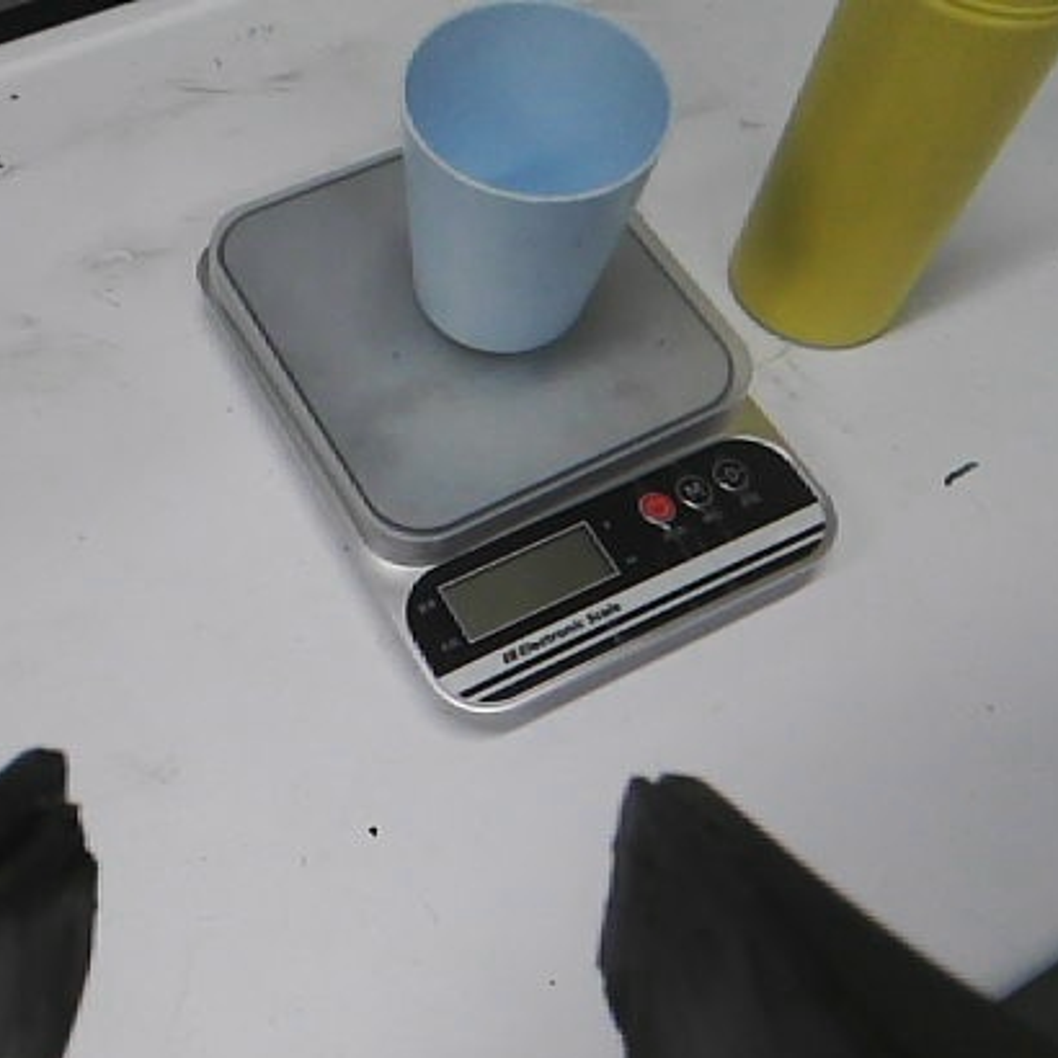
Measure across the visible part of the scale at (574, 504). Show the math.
Actual span: about 14.6 cm
Edges: (330, 499), (700, 294)
Apparent span = sqrt((700 - 330)^2 + (499 - 294)^2) = 423 px
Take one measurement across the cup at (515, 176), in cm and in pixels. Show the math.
Actual span: about 6.5 cm
Edges: (406, 176), (646, 176)
Apparent span = 646 - 406 = 240 px
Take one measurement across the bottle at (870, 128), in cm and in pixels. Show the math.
Actual span: about 6.3 cm
Edges: (803, 86), (971, 191)
Apparent span = sqrt((971 - 803)^2 + (191 - 86)^2) = 198 px
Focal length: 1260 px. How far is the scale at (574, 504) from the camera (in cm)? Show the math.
Depth = focal length * actual span / apparent span = 1260 * 14.6 / 423 = 43.5 cm
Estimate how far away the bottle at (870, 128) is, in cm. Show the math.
Depth = focal length * actual span / apparent span = 1260 * 6.3 / 198 = 40.1 cm
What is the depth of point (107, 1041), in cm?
34.4
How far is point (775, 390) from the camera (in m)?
0.457
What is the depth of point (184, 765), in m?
0.382
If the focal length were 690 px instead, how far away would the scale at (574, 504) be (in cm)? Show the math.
Depth = focal length * actual span / apparent span = 690 * 14.6 / 423 = 23.8 cm
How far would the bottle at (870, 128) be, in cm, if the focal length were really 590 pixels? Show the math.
Depth = focal length * actual span / apparent span = 590 * 6.3 / 198 = 18.8 cm
